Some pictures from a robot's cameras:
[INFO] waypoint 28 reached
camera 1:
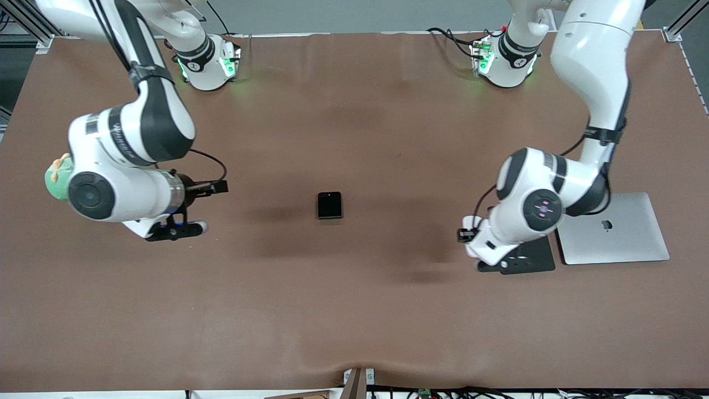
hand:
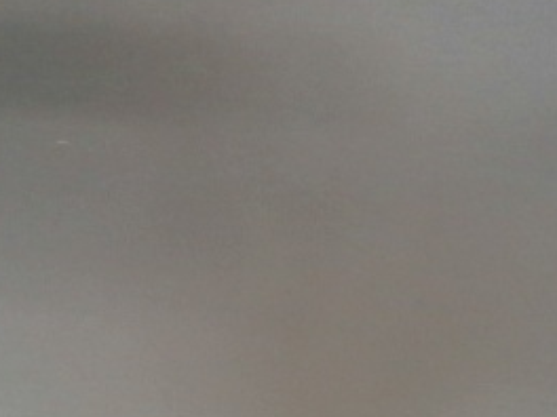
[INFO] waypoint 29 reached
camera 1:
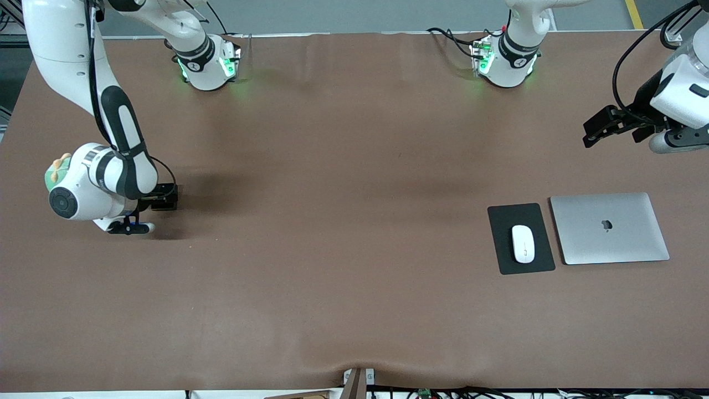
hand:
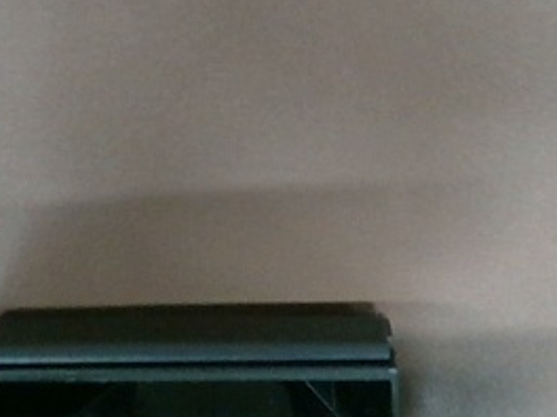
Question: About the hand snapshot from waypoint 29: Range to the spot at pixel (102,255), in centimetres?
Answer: ~13.5 centimeters

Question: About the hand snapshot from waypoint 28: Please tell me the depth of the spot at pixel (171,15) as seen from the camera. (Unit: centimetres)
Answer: ~35.5 centimeters

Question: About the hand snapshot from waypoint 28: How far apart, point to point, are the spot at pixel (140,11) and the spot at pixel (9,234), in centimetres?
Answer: ~14.2 centimeters

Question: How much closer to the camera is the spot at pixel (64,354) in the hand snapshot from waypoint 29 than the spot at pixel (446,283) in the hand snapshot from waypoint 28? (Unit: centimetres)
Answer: 29.2 centimeters

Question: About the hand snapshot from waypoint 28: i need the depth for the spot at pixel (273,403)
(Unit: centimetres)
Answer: ~47.0 centimeters

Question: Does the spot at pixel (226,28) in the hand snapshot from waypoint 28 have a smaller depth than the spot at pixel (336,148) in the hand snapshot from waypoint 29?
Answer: no

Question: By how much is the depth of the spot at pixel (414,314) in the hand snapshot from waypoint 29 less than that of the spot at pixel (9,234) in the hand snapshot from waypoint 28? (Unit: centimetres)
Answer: 27.8 centimeters

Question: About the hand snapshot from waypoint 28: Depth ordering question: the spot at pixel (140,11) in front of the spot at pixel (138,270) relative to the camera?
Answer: yes

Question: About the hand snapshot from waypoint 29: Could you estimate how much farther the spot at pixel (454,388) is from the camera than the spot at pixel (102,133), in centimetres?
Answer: ~2.3 centimeters

